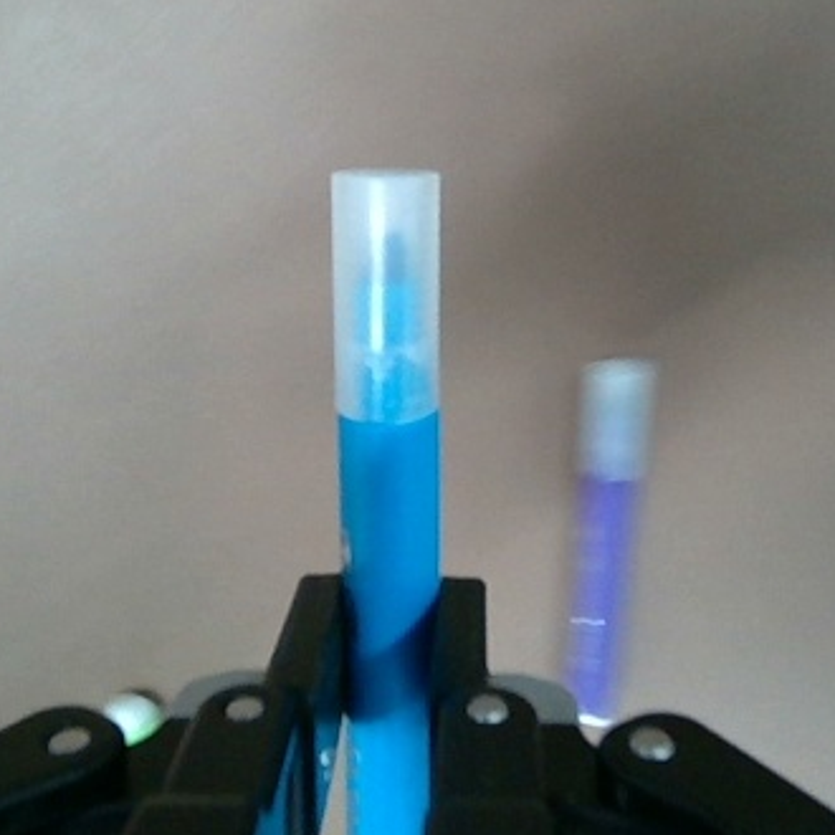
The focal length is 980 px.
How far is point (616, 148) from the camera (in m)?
0.282
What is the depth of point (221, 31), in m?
0.265
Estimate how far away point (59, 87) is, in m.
0.266
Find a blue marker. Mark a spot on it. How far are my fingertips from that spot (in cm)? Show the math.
Where the fingertips would meet: pixel (397, 638), depth ≈ 16.4 cm
Blue marker: pixel (385, 213), depth ≈ 14.4 cm
Ahead = object depth − fingertip depth = 14.4 − 16.4 = -2.0 cm
Right of the fingertips ≈ 0.0 cm
Down from the fingertips ≈ -7.0 cm
Distance = √(ahead² + right² + down²) = √((-2.0)² + 0.0² + (-7.0)²) = 7.3 cm
